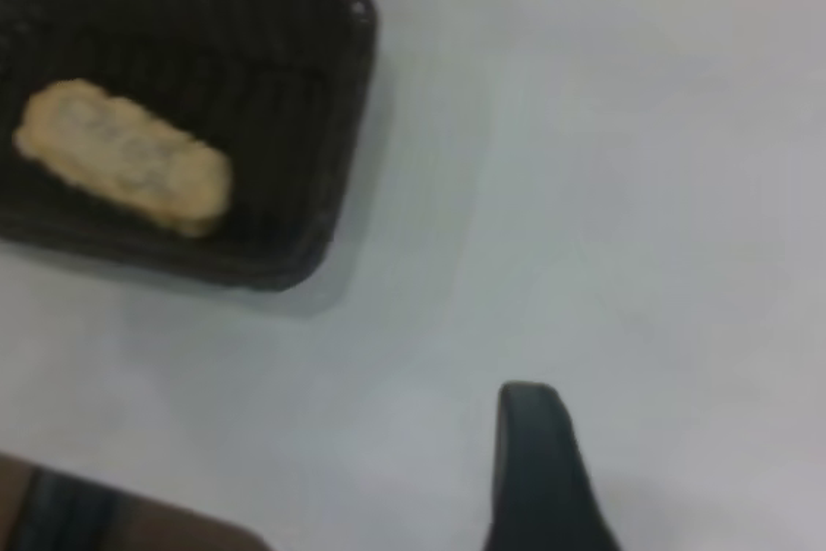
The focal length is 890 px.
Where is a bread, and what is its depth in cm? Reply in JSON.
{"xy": [125, 156], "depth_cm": 56.7}
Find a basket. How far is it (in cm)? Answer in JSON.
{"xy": [314, 87], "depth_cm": 60.9}
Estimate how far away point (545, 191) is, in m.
0.59
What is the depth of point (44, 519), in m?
1.35
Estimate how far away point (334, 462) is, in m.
0.56
